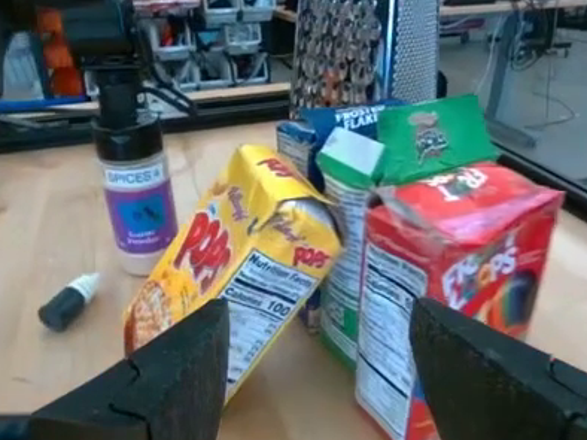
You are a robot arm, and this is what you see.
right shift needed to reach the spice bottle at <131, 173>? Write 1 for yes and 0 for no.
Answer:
0
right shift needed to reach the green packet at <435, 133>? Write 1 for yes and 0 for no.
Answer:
1
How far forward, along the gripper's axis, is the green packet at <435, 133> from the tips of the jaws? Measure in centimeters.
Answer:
12.1
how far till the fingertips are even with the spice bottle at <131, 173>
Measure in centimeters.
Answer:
20.7
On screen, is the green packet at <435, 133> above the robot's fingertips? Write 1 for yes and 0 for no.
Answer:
1
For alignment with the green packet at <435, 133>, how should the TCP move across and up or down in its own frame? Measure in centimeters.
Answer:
right by 6.2, up by 2.3
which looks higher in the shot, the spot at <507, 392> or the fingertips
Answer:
the fingertips
